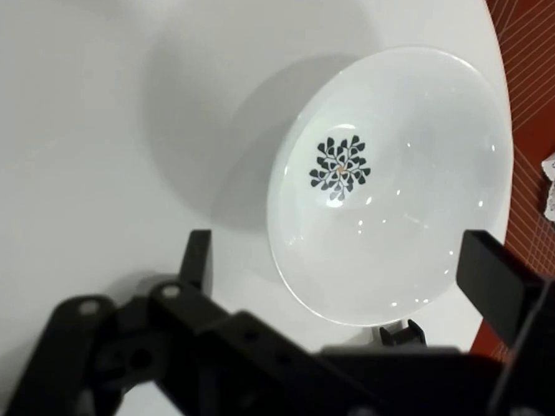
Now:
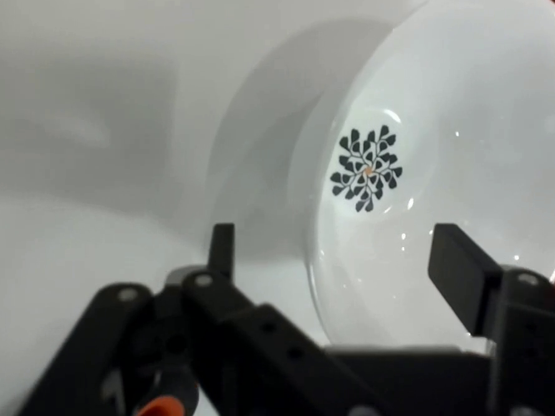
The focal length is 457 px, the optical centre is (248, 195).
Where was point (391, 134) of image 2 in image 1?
[361, 142]
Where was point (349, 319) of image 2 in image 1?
[307, 276]
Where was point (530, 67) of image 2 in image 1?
[458, 100]
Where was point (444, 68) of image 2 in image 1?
[394, 97]
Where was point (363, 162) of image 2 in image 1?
[336, 163]
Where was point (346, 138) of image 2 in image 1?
[323, 144]
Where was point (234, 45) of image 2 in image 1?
[236, 75]
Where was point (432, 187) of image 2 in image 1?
[395, 185]
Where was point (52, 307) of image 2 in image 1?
[101, 250]
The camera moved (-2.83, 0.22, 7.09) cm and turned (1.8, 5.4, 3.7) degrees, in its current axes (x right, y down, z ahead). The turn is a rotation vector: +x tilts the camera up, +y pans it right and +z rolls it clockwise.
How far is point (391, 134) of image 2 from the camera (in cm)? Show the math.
In image 1: (361, 142)
Lens distortion: small
Without the rotation = (361, 142) rotated by (-1.8, -5.4, -3.7) degrees = (313, 152)
Disparity in x = 313 − 391 = -78 px
Pixels from centre = 313 − 248 = 65 px
Depth = (focal length × move right − pixels from centre × move ahead) / disparity = (457 × (-2.83) − 65 × 7.09) / (-78) = (-1293.31 − 460.85) / (-78) = -1754.16 / (-78) = 22.5 cm
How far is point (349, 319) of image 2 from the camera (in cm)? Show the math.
In image 1: (307, 276)
Lens distortion: small
Without the rotation = (307, 276) rotated by (-1.8, -5.4, -3.7) degrees = (269, 288)
Disparity in x = 269 − 349 = -80 px
Pixels from centre = 269 − 248 = 21 px
Depth = (focal length × move right − pixels from centre × move ahead) / disparity = (457 × (-2.83) − 21 × 7.09) / (-80) = (-1293.31 − 148.89) / (-80) = -1442.2 / (-80) = 18.0 cm
